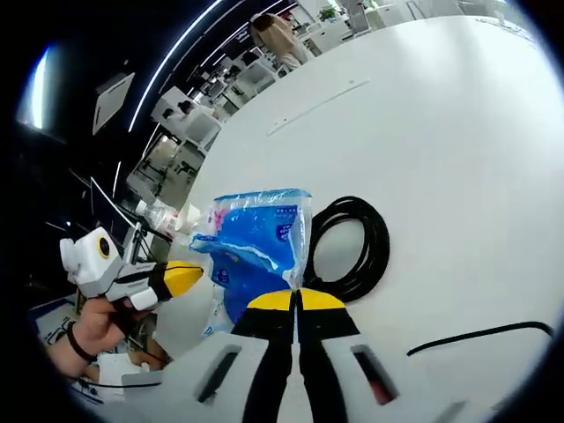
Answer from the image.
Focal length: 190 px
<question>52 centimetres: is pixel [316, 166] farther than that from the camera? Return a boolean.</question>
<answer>False</answer>
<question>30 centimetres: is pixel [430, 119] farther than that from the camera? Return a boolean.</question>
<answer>False</answer>
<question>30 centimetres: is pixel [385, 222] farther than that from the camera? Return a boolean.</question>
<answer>False</answer>
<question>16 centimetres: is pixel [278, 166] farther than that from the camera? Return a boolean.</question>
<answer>True</answer>
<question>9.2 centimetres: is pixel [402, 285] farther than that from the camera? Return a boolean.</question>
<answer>True</answer>
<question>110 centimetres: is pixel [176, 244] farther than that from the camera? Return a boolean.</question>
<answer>False</answer>
